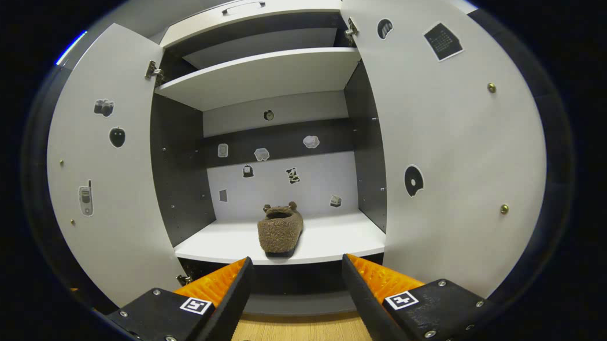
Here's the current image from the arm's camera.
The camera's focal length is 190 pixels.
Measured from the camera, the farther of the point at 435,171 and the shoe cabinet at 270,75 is the shoe cabinet at 270,75.
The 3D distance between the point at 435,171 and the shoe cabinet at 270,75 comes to 0.467 meters.
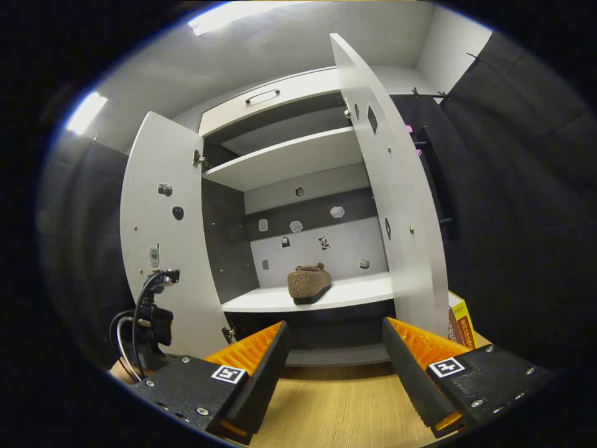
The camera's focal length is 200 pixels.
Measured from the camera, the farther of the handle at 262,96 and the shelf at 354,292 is the handle.
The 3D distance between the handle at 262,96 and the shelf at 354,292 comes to 0.784 meters.
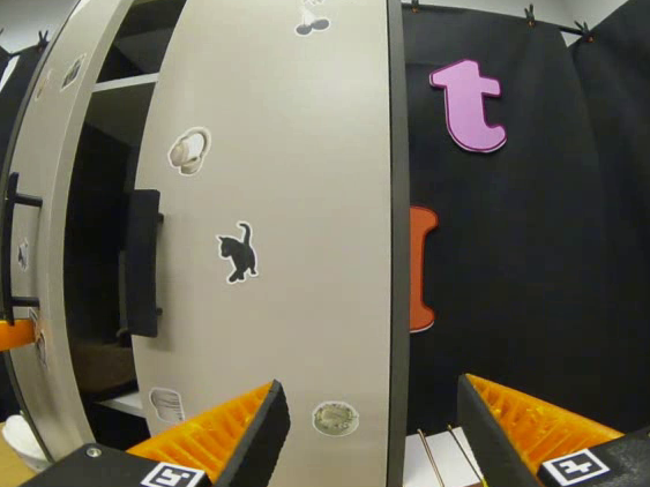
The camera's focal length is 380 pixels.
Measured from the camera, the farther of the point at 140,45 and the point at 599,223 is the point at 599,223.
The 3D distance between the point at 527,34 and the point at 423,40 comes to 0.403 meters.
